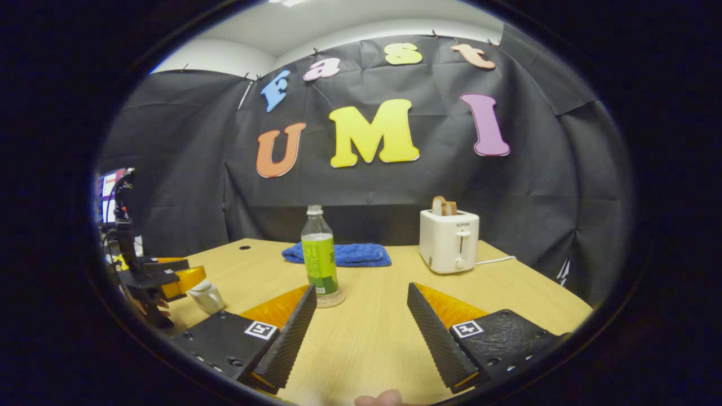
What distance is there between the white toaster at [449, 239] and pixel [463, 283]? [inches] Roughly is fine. Roughly 5 inches
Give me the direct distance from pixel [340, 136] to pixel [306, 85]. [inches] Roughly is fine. Roughly 21 inches
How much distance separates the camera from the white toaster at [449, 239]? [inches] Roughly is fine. Roughly 16 inches
